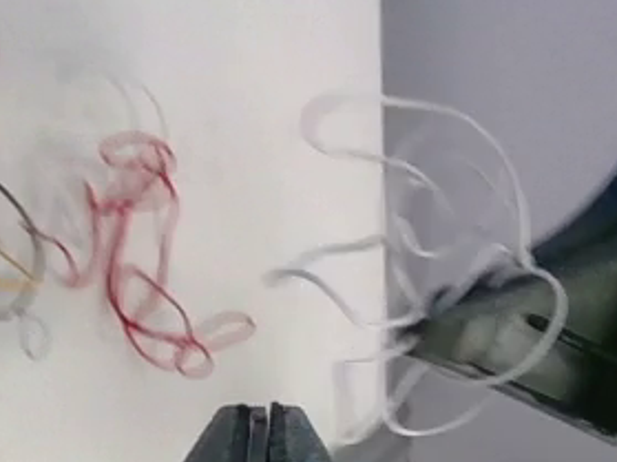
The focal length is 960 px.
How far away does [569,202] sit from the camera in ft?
2.807

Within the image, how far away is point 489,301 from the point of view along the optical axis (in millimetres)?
290

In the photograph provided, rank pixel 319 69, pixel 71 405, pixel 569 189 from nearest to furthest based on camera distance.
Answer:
pixel 71 405 → pixel 319 69 → pixel 569 189

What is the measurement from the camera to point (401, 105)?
886 millimetres

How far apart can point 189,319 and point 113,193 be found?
10.7cm

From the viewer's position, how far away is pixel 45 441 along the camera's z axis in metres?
0.472

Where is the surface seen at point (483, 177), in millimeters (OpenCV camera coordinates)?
(156, -46, 877)

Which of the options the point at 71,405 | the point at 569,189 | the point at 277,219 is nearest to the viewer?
the point at 71,405

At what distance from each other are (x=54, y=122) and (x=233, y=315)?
0.689ft

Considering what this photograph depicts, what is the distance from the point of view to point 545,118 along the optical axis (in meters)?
0.856

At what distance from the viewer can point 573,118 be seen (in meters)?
0.847

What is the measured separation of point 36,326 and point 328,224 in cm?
34.6

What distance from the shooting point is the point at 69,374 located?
488 millimetres

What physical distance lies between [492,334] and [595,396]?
1.78 inches

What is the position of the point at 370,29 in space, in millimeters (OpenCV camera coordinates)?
(52, -173, 845)

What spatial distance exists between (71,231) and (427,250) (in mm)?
477

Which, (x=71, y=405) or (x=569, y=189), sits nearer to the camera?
(x=71, y=405)

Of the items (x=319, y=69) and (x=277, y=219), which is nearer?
(x=277, y=219)

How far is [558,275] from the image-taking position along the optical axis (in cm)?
29.9

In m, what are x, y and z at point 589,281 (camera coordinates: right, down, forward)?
(0.087, 0.016, 0.299)

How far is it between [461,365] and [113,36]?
0.312 metres

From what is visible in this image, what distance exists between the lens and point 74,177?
49.1 cm
